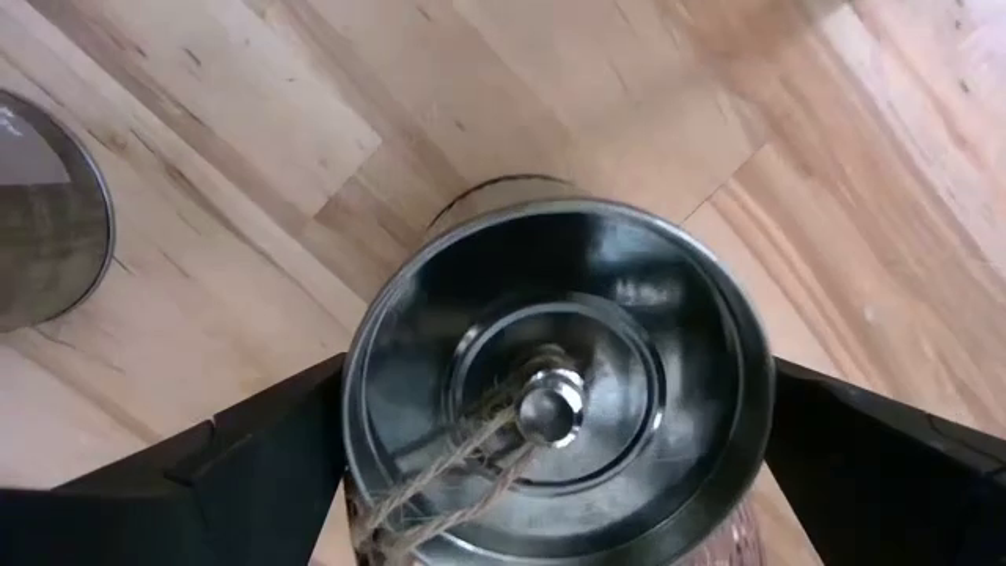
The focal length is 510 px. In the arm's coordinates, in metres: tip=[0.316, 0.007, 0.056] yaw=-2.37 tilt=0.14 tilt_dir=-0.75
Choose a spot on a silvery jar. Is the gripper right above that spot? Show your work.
Silvery jar: pixel (550, 378)
Spot straight below the gripper: (561, 370)
Offset right in the image ≈ -0.004 m
Offset up in the image ≈ 0.007 m
Image right, in the arm's axes = (cos(yaw), sin(yaw)) = (cos(-2.37), sin(-2.37)) = (-0.717, -0.697)
Image up, in the arm's axes = (-sin(yaw), cos(yaw)) = (0.697, -0.717)
Move = offset right × image right + offset up × image up = -0.004 × (-0.717, -0.697) + 0.007 × (0.697, -0.717) = (0.008, -0.002) m
Goal = tip + move = (0.316, 0.007) + (0.008, -0.002) = (0.324, 0.005) m
Length of the move = √(0.008² + (-0.002)²) = 0.008 m
Lined up (within 0.02 m)? 0.008 < 0.02, so yes
